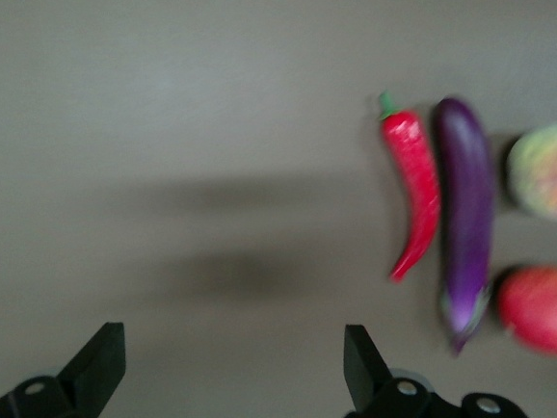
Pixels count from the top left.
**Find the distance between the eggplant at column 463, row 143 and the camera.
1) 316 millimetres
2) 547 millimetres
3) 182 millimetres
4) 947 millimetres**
1

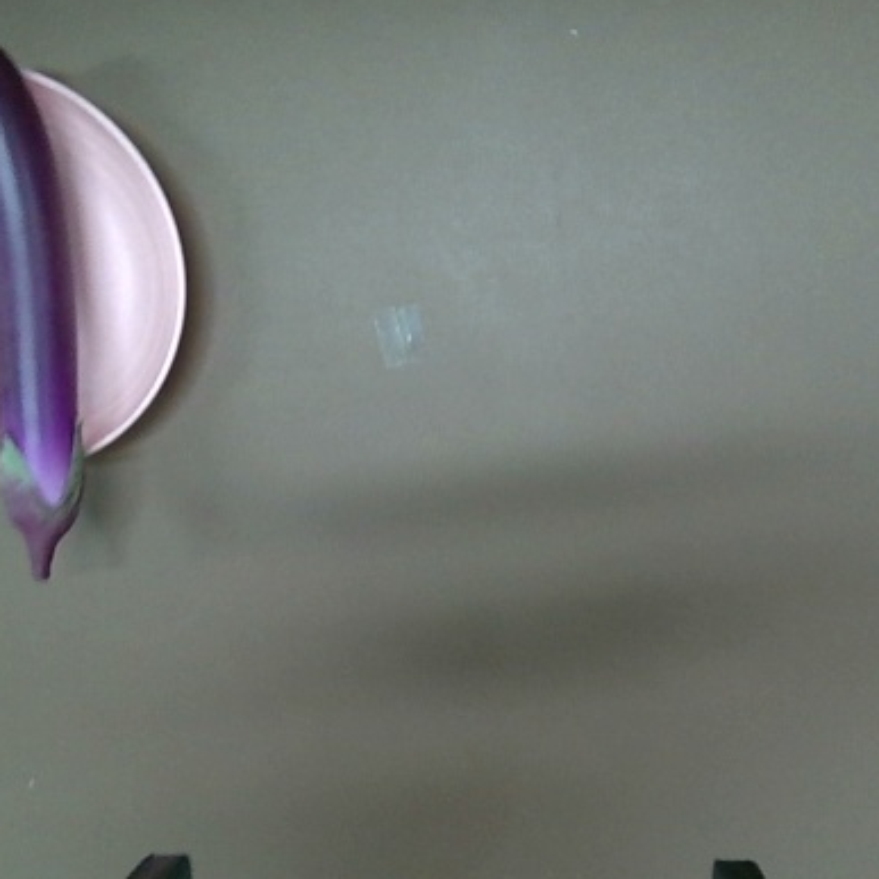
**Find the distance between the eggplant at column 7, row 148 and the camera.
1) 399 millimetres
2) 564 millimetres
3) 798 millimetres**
1

